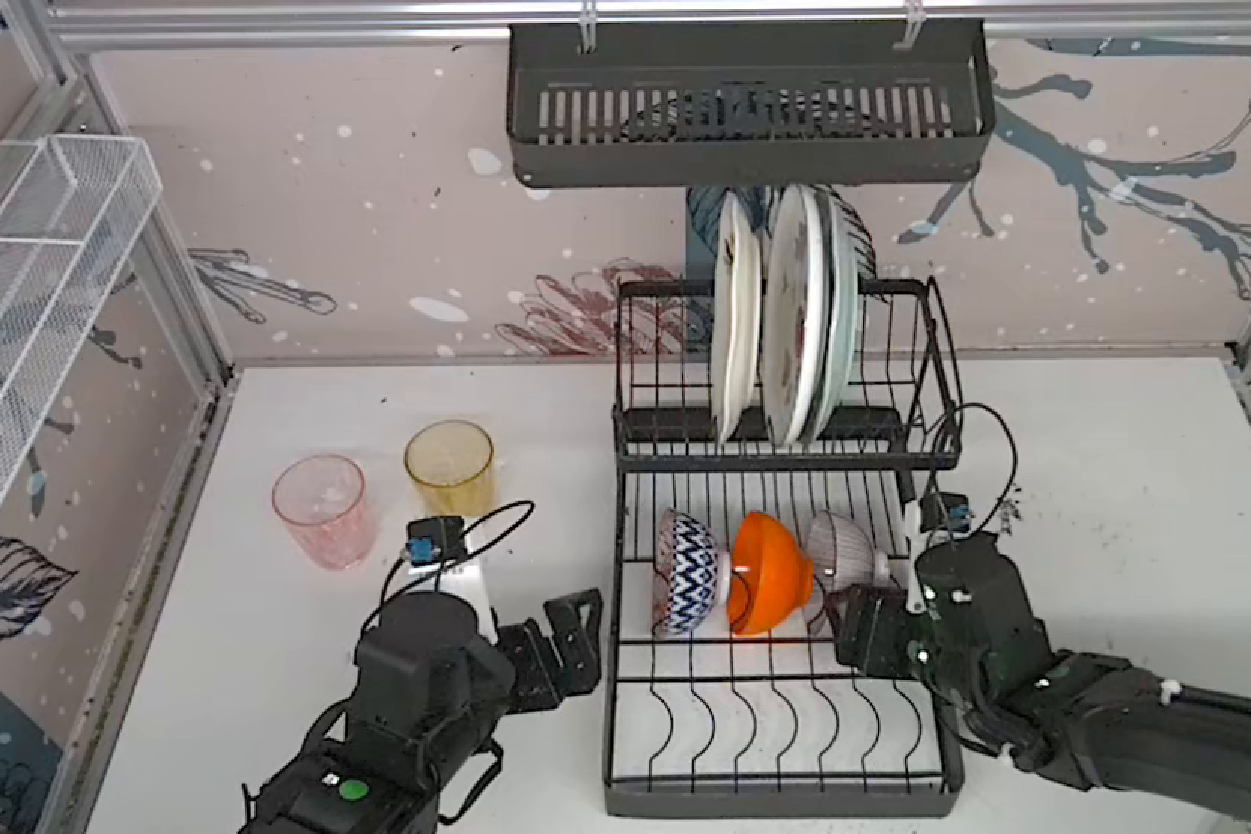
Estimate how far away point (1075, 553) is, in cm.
108.6
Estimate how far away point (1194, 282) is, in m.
1.209
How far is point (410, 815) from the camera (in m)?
0.608
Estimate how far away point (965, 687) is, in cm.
74.5
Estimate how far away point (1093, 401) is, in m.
1.202
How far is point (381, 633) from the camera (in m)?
0.622
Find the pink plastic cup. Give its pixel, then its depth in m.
(328, 517), 1.002 m
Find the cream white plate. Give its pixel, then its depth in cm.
(736, 270), 76.1 cm
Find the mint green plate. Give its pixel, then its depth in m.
(822, 252), 0.767 m
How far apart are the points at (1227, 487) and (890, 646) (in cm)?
50.5
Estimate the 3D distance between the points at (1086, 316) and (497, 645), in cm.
81.9
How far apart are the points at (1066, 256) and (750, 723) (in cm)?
62.1
